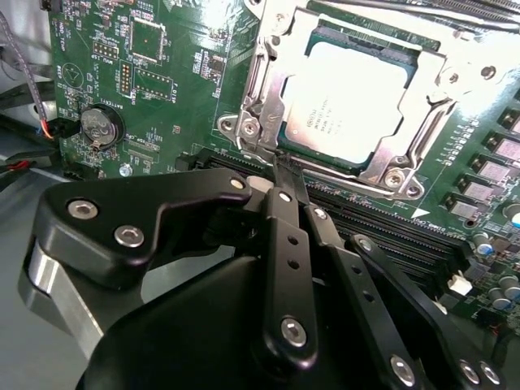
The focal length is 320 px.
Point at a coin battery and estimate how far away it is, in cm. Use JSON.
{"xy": [100, 127], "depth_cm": 16.7}
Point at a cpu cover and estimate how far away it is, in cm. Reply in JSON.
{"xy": [271, 89], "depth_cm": 13.7}
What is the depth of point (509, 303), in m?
0.161
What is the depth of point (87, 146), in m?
0.184
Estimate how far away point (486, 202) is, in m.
0.144
